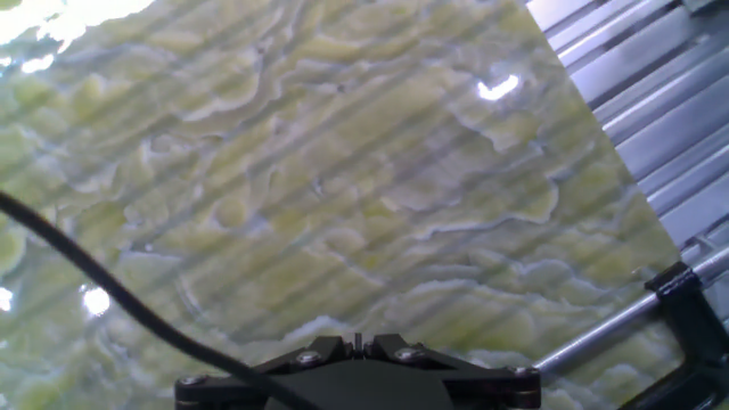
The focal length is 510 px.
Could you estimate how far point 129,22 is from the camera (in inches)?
18.78

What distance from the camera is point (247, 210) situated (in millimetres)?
481

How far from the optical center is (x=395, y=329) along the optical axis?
0.48 m

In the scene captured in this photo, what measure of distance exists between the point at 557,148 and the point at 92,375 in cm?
48.2

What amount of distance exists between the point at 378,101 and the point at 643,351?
1.127ft

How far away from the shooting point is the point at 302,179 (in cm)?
48.2

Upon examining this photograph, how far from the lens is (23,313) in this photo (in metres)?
0.48

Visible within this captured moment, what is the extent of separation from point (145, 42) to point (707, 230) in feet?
1.83

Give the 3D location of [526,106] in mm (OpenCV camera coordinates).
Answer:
(150, -89, 487)

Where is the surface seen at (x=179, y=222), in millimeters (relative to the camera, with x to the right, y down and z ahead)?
(-175, 21, 479)

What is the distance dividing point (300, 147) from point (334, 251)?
10.2 centimetres

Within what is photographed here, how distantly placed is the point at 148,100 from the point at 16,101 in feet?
0.40

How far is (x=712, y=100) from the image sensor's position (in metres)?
0.49

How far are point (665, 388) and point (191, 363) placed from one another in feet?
1.45

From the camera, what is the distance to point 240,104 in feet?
1.57

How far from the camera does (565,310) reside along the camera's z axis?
19.15 inches

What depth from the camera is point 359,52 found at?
48.3cm

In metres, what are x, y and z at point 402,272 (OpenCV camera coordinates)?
(0.033, 0.068, 0.484)
